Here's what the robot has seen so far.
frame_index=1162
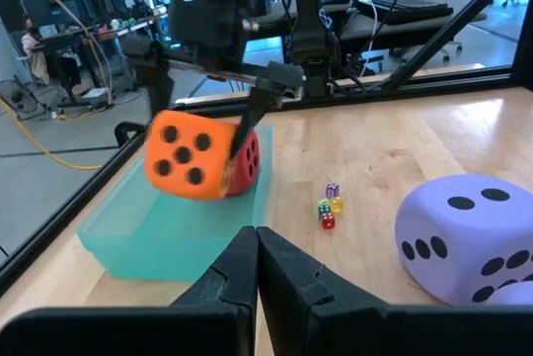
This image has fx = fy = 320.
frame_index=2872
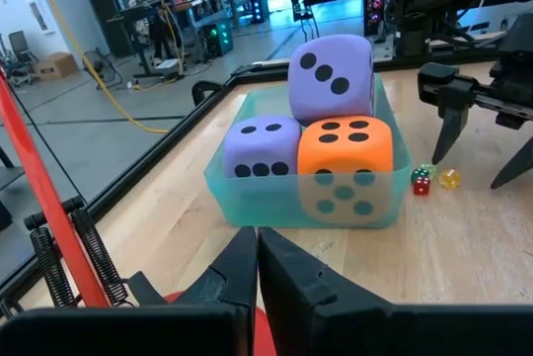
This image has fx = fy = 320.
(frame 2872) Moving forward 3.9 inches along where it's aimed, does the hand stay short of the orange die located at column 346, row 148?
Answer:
yes
